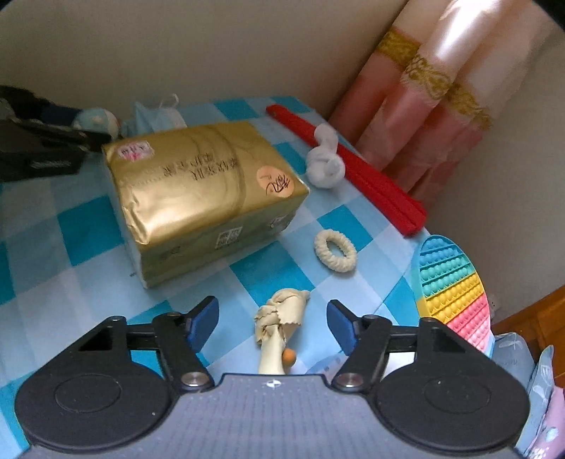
What's the camera depth reading for the gold tissue pack at (208, 190)? (Unit: m) Use a full sentence.
Answer:
The depth at the gold tissue pack at (208, 190) is 0.160 meters.
Tell me how far into the scene the blue-checked table at (81, 226) sits, measured from the camera. (Unit: m) Use a full sentence.
Answer:
The image puts the blue-checked table at (81, 226) at a depth of 0.172 meters.
Tell me the distance between the spot at (497, 192) and the gold tissue pack at (208, 190). (Unit: m) Use a full sentence.
Answer:
The estimated distance from the gold tissue pack at (208, 190) to the spot at (497, 192) is 1.020 meters.
Work out how far the folded red fan at (356, 166) is from the camera's viewpoint. (Unit: m) Use a full sentence.
Answer:
Relative to the camera, the folded red fan at (356, 166) sits at a depth of 0.337 meters.
For my depth test, please say which of the cream scrunchie at (335, 250) and the knotted cream cloth at (280, 310) is the farther object. Use a full sentence.
Answer:
Of the cream scrunchie at (335, 250) and the knotted cream cloth at (280, 310), the one sitting further away is the cream scrunchie.
distance from camera to the spot at (497, 192)? (Unit: m) Use a full sentence.
Answer:
The image puts the spot at (497, 192) at a depth of 0.690 meters.
